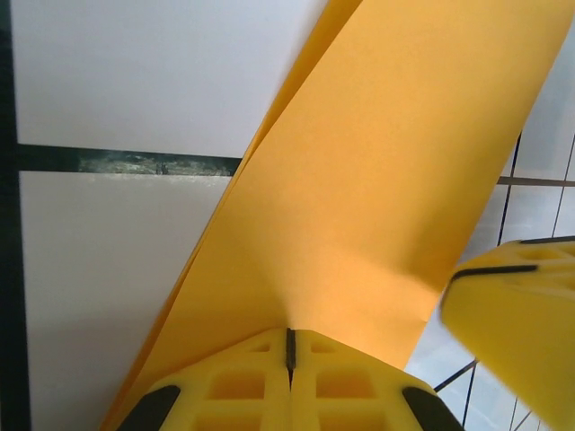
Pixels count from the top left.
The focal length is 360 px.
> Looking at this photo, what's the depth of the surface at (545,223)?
23.1 centimetres
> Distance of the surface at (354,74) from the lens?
9.1 centimetres
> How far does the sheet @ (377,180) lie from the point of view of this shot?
10.4 centimetres
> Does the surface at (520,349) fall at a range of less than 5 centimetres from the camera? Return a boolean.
False
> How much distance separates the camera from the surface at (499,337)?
8.6 centimetres
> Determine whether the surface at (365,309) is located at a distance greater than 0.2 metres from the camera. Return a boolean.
False
